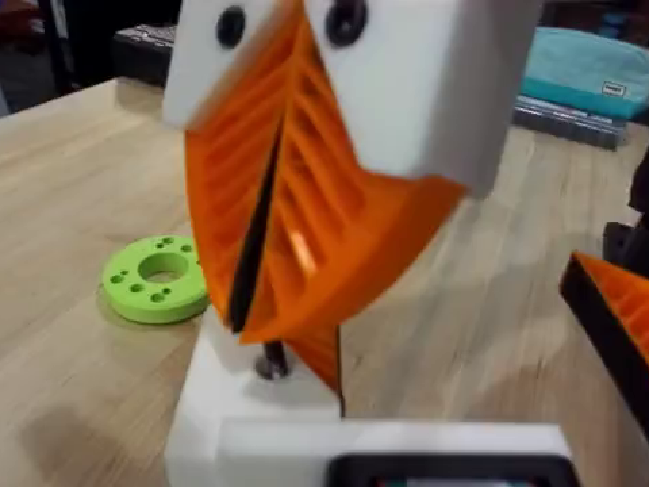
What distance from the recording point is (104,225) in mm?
461

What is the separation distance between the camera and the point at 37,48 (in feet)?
10.017

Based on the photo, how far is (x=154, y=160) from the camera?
1.855ft

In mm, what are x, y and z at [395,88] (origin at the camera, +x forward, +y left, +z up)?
(103, -15, 32)

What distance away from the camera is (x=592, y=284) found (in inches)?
5.70

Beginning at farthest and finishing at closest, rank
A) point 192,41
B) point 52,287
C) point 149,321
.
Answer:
1. point 52,287
2. point 149,321
3. point 192,41

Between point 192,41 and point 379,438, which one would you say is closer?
point 379,438

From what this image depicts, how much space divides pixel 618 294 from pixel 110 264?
35.5 cm

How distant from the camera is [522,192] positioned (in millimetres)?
596

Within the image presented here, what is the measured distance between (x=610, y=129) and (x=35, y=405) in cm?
76.9

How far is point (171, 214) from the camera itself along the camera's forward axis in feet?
1.590

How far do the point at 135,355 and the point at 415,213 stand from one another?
11.49 inches

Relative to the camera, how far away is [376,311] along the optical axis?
0.406 meters

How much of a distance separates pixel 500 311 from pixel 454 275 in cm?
5.4

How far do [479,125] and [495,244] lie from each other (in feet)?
1.356

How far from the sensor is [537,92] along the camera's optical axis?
75.3 centimetres

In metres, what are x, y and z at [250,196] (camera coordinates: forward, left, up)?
(0.148, 0.022, 0.014)

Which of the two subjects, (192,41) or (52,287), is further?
(52,287)

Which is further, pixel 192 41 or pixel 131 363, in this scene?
pixel 131 363

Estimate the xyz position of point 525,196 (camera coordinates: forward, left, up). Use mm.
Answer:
(590, -244, 56)

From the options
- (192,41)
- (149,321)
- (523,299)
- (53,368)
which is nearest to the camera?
(192,41)

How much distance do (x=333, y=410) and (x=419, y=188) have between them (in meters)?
0.057

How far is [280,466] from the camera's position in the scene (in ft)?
0.269
